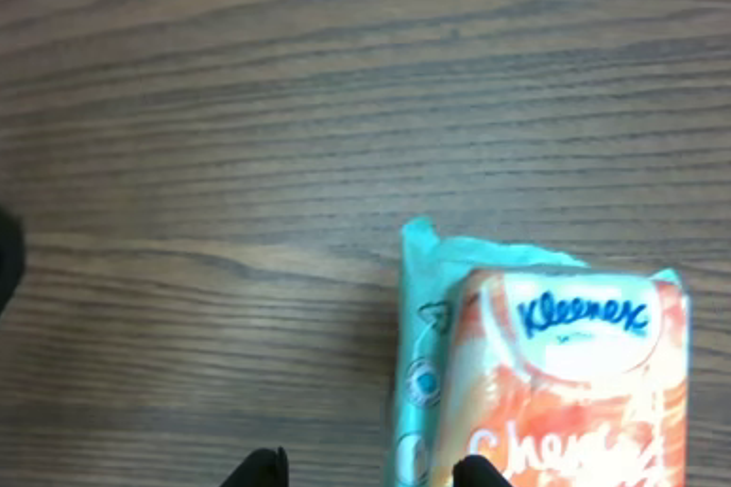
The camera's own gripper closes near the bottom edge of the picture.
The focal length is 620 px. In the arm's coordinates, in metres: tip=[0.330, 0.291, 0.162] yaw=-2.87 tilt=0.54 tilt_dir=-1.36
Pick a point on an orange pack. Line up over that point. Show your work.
Orange pack: at (571, 340)
Spot straight below the gripper: (362, 383)
Offset right in the image ~ 0.044 m
Offset up in the image ~ 0.022 m
Image right, in the arm's axes = (cos(yaw), sin(yaw)) = (cos(-2.87), sin(-2.87)) = (-0.963, -0.268)
Image up, in the arm's axes = (-sin(yaw), cos(yaw)) = (0.268, -0.963)
Move = offset right * image right + offset up * image up = 0.044 * (-0.963, -0.268) + 0.022 * (0.268, -0.963) = (-0.036, -0.033) m
Target = tip + move = (0.330, 0.291) + (-0.036, -0.033) = (0.294, 0.258) m
Distance to move = sqrt((-0.036)**2 + (-0.033)**2) = 0.049 m
Lined up already (within 0.02 m)? 0.049 >= 0.02, so no
